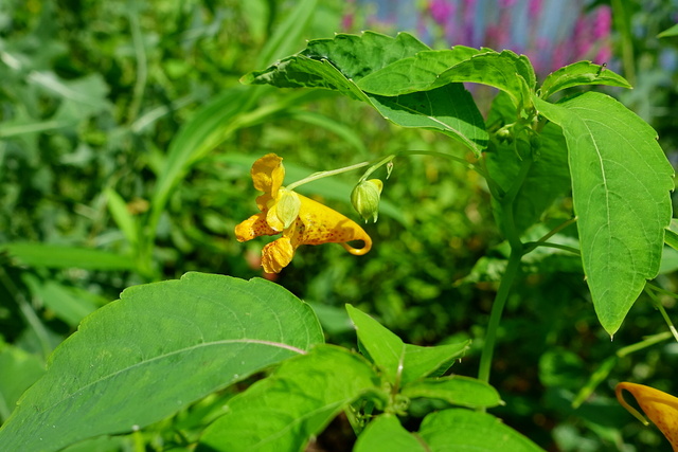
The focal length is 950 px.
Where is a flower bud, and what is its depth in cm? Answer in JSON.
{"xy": [367, 198], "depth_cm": 20.6}
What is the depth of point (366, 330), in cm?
17.4
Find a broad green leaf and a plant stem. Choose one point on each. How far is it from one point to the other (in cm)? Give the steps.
Broad green leaf: pixel (371, 59), depth ≈ 20.1 cm
Plant stem: pixel (507, 273), depth ≈ 20.1 cm
Offset across the image ≈ 5.3 cm
Depth offset = 20.1 - 20.1 = 0.0 cm
Straight-line distance = √(offset across the image² + depth offset²) = √(5.3² + 0.0²) = 5.3 cm
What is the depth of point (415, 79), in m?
0.190
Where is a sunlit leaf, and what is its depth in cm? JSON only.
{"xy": [616, 198], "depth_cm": 17.8}
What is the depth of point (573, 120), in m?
0.183
